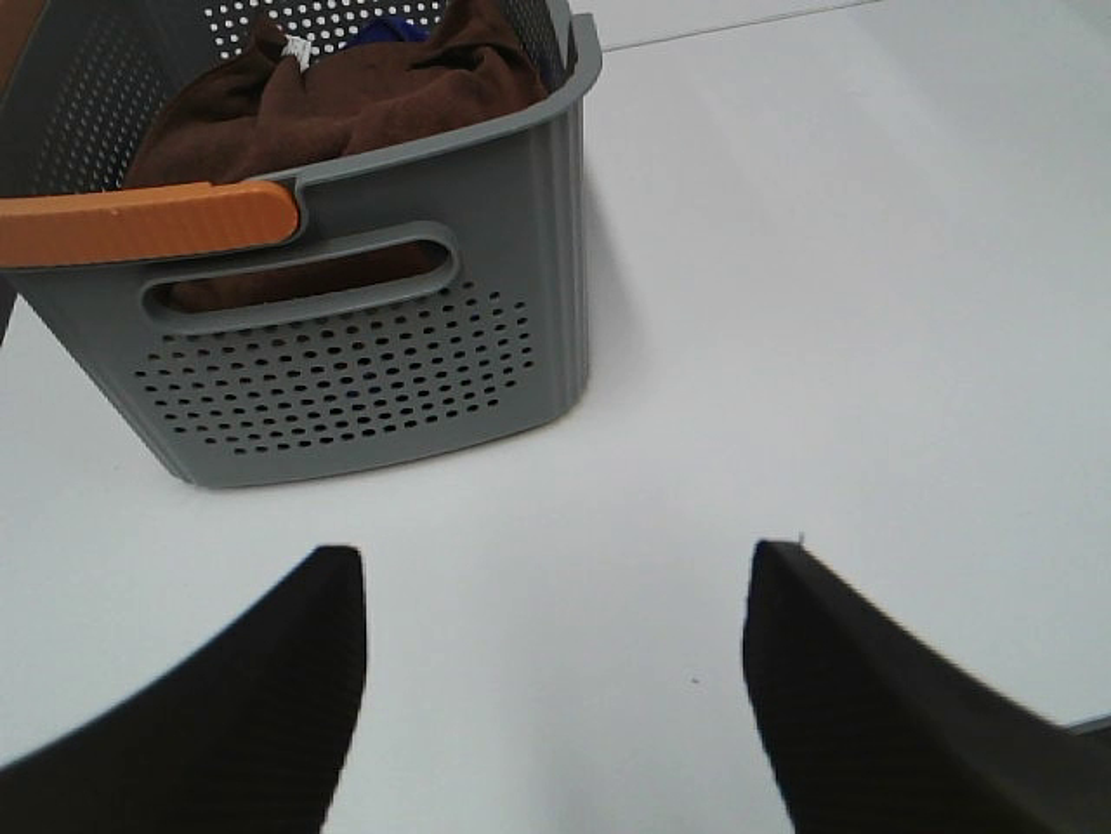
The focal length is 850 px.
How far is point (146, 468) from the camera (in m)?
0.47
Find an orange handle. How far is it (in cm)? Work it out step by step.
Position in the image: (146, 223)
Edge pixels: (145, 188), (150, 258)
Size in the image = sqrt((150 - 145)^2 + (258 - 188)^2) = 70 px
Physical size: about 2.4 cm
Distance from the camera = focal length * physical size / size in the image = 850 * 2.4 / 70 = 29.1 cm
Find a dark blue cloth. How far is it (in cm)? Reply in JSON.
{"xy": [384, 32], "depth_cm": 61.9}
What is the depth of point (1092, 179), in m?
0.56
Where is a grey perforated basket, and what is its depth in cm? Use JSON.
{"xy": [365, 357], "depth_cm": 37.8}
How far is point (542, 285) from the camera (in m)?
0.38
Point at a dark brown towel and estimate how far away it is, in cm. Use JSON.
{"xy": [330, 94], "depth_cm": 50.0}
